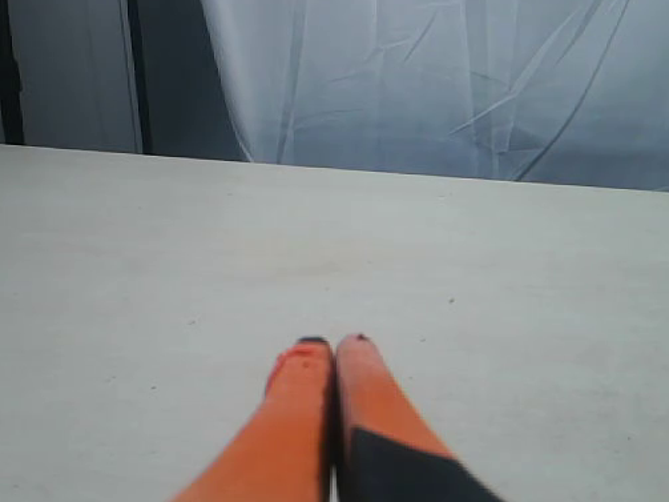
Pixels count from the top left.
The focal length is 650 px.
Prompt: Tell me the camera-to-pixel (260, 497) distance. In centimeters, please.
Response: That's 7.1 cm.

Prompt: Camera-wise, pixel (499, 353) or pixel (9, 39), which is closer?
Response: It looks like pixel (499, 353) is nearer.

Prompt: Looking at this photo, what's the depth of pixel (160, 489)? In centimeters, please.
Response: 33.8 cm or so.

